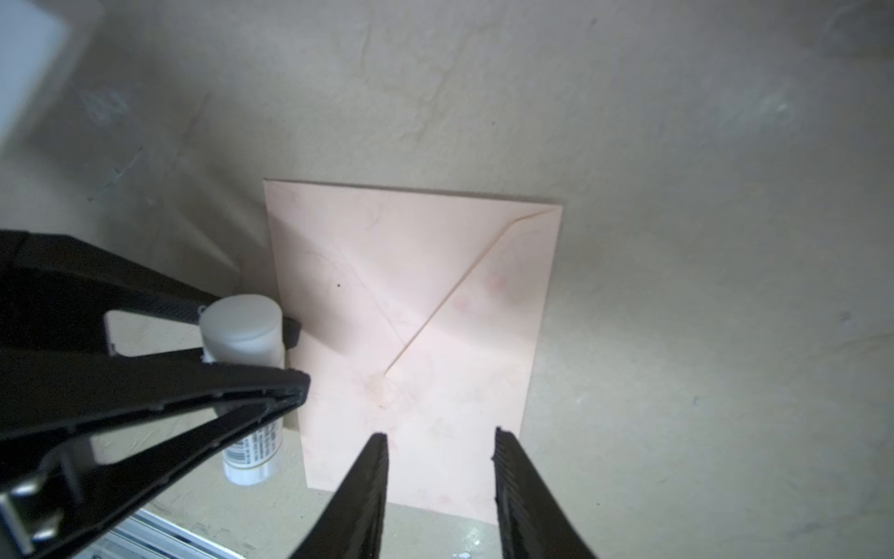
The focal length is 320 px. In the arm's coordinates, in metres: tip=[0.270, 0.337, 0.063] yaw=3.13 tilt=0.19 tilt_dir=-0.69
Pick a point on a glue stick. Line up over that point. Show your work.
Glue stick: pixel (242, 329)
Going straight down, the gripper lands at: (453, 366)
Error right in the image ≈ -0.068 m
Error up in the image ≈ 0.028 m
Image right, in the arm's axes = (cos(yaw), sin(yaw)) = (cos(3.13), sin(3.13)) = (-1.000, 0.012)
Image up, in the arm's axes = (-sin(yaw), cos(yaw)) = (-0.012, -1.000)
Move = error right × image right + error up × image up = -0.068 × (-1.000, 0.012) + 0.028 × (-0.012, -1.000) = (0.068, -0.029) m
New position = tip + move = (0.270, 0.337) + (0.068, -0.029) = (0.338, 0.308) m
Distance to move = √(0.068² + (-0.029)²) = 0.074 m
Already lined up (within 0.02 m)? 0.074 ≥ 0.02, so no
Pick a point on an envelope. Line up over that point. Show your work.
Envelope: pixel (368, 251)
Going straight down, the gripper lands at: (453, 366)
Error right in the image ≈ -0.034 m
Error up in the image ≈ 0.047 m
Image right, in the arm's axes = (cos(yaw), sin(yaw)) = (cos(3.13), sin(3.13)) = (-1.000, 0.012)
Image up, in the arm's axes = (-sin(yaw), cos(yaw)) = (-0.012, -1.000)
Move = error right × image right + error up × image up = -0.034 × (-1.000, 0.012) + 0.047 × (-0.012, -1.000) = (0.033, -0.047) m
New position = tip + move = (0.270, 0.337) + (0.033, -0.047) = (0.303, 0.290) m
Distance to move = √(0.033² + (-0.047)²) = 0.057 m
Already lined up (within 0.02 m)? 0.057 ≥ 0.02, so no
